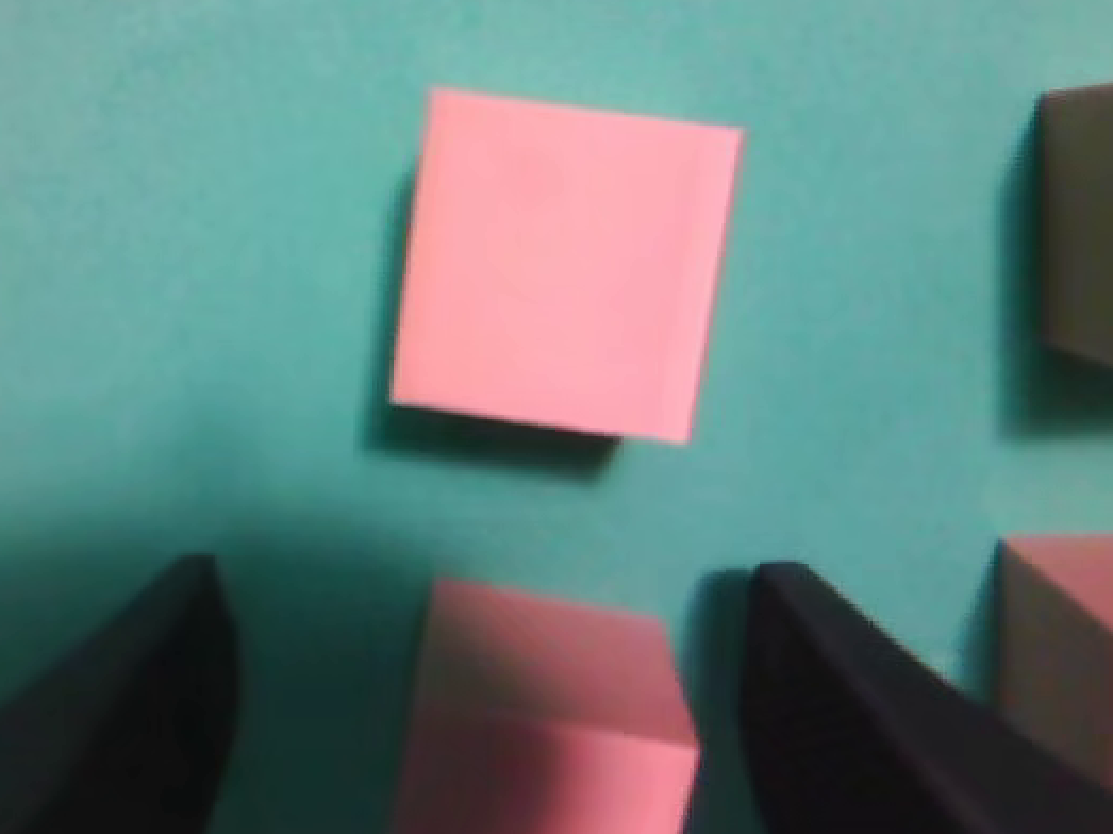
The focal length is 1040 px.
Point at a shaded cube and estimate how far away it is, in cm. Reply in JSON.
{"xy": [1105, 232], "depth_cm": 11.3}
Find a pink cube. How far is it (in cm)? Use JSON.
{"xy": [1084, 669], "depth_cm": 11.4}
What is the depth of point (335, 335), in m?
0.13
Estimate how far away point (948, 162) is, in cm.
12.7
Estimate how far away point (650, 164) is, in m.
0.10
